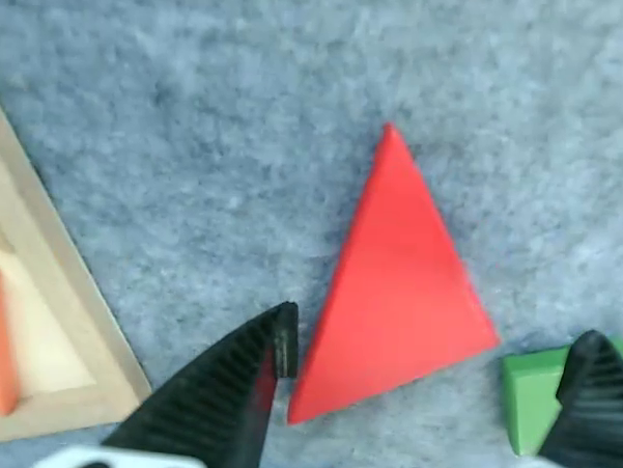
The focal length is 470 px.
Where along the depth axis is the surface at 593,326, counting from the camera, in mm? -> 129 millimetres.
Looking from the camera, how much further away is the surface at 65,421 than the surface at 442,227, in mm? -> 33 millimetres.
What's the as-the-crow-flies distance from the red triangle at 398,292 to the surface at 442,227, in mm? -> 20 millimetres.
what is distance of the red triangle at 398,292 to the camera
Report lengths in mm. -> 118 millimetres.
